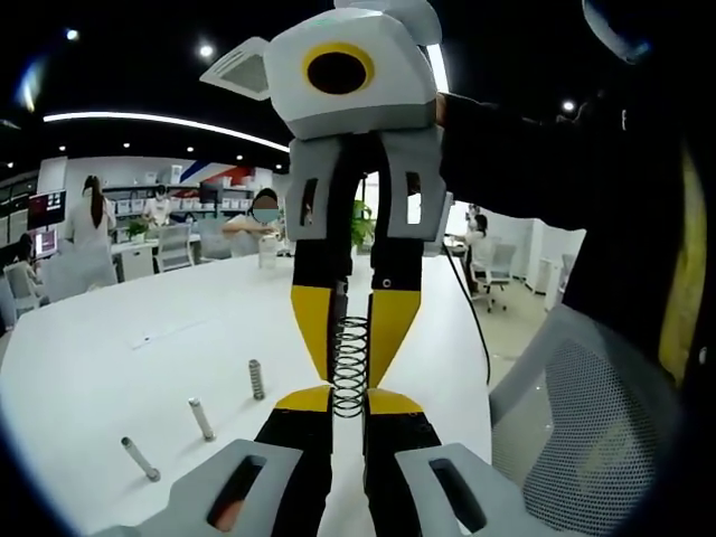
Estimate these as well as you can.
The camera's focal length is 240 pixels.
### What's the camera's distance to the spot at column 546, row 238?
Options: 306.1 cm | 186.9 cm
306.1 cm

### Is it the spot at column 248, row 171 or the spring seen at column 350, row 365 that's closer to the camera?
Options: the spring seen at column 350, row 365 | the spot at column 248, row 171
the spring seen at column 350, row 365

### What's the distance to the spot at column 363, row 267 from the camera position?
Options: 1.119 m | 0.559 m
1.119 m

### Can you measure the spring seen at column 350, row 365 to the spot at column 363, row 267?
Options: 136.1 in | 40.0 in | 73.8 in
40.0 in

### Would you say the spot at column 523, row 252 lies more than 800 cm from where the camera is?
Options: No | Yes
No

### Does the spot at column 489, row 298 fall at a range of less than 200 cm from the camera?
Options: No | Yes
No

